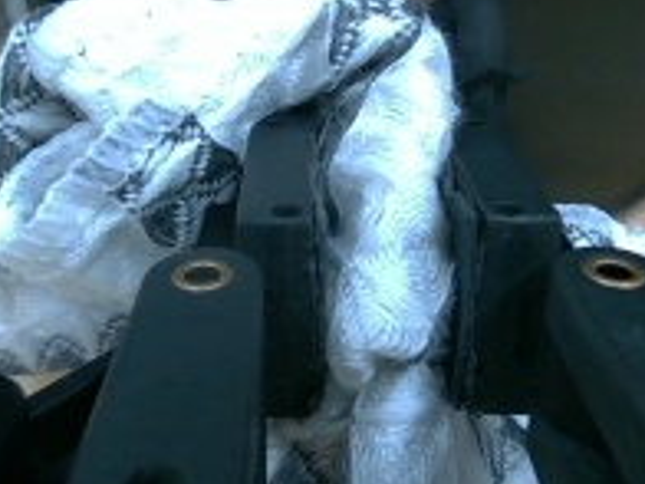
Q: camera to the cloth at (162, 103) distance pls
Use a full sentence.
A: In this image, the depth of the cloth at (162, 103) is roughly 88 millimeters.
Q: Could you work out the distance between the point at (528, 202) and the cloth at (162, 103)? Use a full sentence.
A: The point at (528, 202) and the cloth at (162, 103) sit about 46 millimeters from each other.
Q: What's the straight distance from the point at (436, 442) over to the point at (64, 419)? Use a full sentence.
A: The segment joining the point at (436, 442) and the point at (64, 419) has a length of 42 millimeters.
